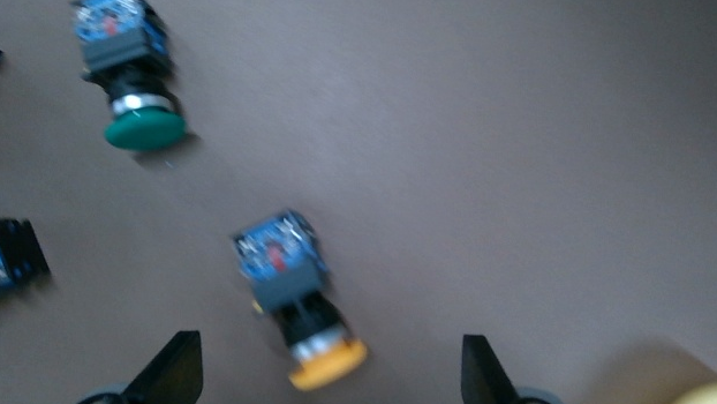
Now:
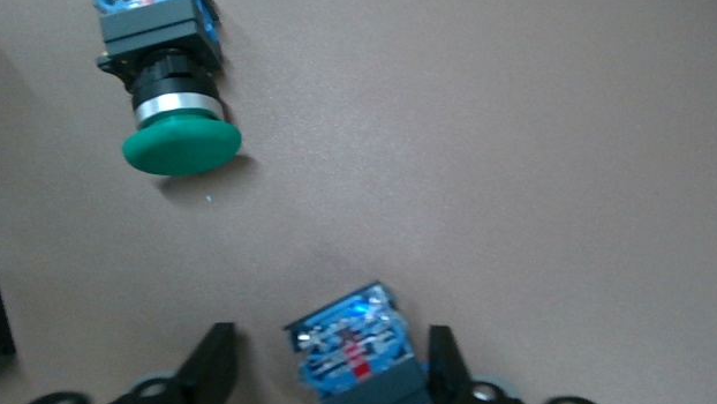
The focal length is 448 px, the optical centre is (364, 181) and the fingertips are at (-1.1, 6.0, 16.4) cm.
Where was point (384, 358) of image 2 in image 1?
[296, 261]
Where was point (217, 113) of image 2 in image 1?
[167, 107]
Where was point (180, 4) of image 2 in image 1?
[134, 33]
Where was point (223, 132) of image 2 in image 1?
[171, 121]
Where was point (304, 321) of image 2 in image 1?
[242, 232]
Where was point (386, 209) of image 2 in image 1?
[298, 163]
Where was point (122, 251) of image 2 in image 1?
[113, 202]
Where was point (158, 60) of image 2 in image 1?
[122, 73]
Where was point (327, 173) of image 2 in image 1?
[252, 141]
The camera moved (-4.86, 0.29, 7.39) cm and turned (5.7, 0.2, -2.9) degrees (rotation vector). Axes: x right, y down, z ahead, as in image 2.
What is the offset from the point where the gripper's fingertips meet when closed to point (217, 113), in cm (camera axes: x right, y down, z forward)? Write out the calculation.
In image 1: (167, 107)
Lens distortion: small
Corrected for the turn = (167, 107) rotated by (-5.7, -0.2, 2.9) degrees = (170, 142)
Shift in x = 170 - 217 = -47 px
Pixels from centre = 170 - 364 = -194 px
Depth = (focal length * move right - pixels from centre * move ahead) / shift = (448 * (-4.86) - (-194) * 7.39) / (-47) = (-2177.28 - (-1433.66)) / (-47) = -743.62 / (-47) = 15.8 cm
Right of the camera = (x - centre x) * depth / focal length = (217 - 364) * 15.8 / 448 = -5.2 cm
Down from the camera = (y - centre y) * depth / focal length = (113 - 181) * 15.8 / 448 = -2.4 cm
From the fingertips = (right, down, depth) - fingertips = (-5.2, -2.4, 15.8) - (-1.1, 6.0, 16.4) = (-4.1, -8.4, -0.6) cm
Between the fingers? no
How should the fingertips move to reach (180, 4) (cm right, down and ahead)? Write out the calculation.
In image 1: (134, 33)
Lens distortion: small
Corrected for the turn = (134, 33) rotated by (-5.7, -0.2, 2.9) degrees = (145, 70)
Shift in y = 70 - 4 = 66 px
Pixels from centre = 70 - 181 = -111 px
Depth = (focal length * move down - pixels from centre * move ahead) / shift = (448 * 0.29 - (-111) * 7.39) / 66 = (129.92 - (-820.29)) / 66 = 950.21 / 66 = 14.4 cm
Right of the camera = (x - centre x) * depth / focal length = (180 - 364) * 14.4 / 448 = -5.9 cm
Down from the camera = (y - centre y) * depth / focal length = (4 - 181) * 14.4 / 448 = -5.7 cm
From the fingertips = (right, down, depth) - fingertips = (-5.9, -5.7, 14.4) - (-1.1, 6.0, 16.4) = (-4.8, -11.7, -2.0) cm
Between the fingers? no
